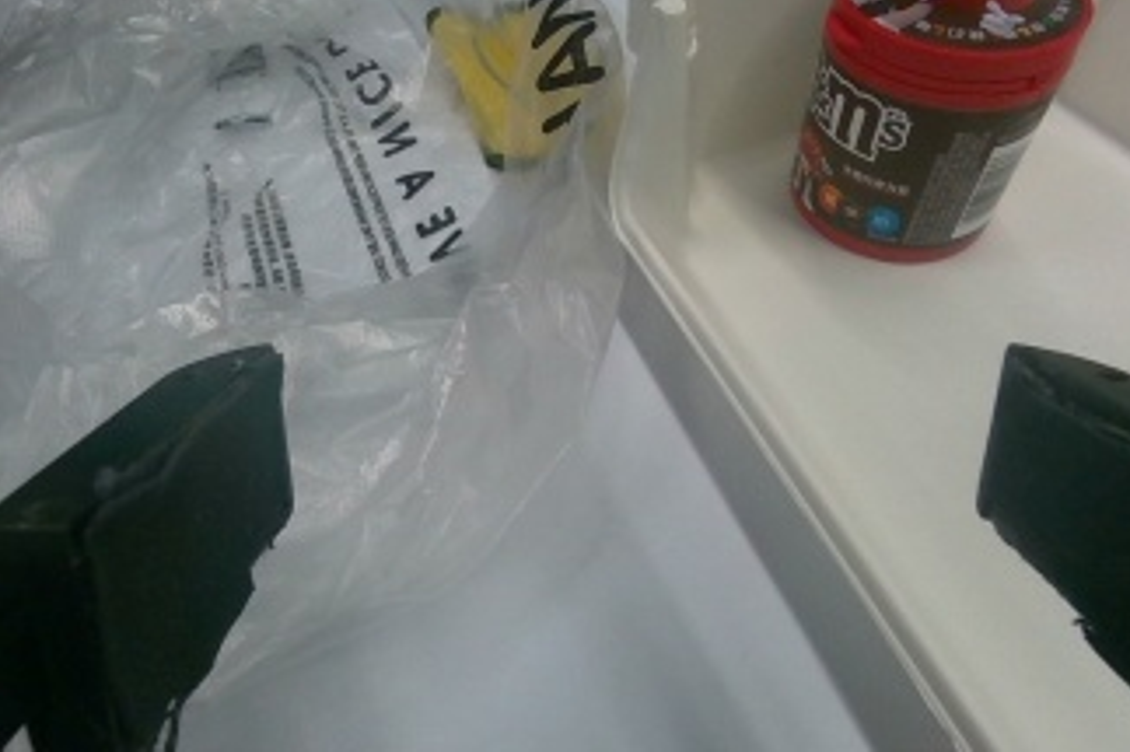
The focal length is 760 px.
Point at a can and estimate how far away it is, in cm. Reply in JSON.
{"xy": [960, 15], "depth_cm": 19.0}
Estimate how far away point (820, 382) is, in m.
0.212
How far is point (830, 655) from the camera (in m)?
0.167
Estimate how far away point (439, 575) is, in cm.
16.3
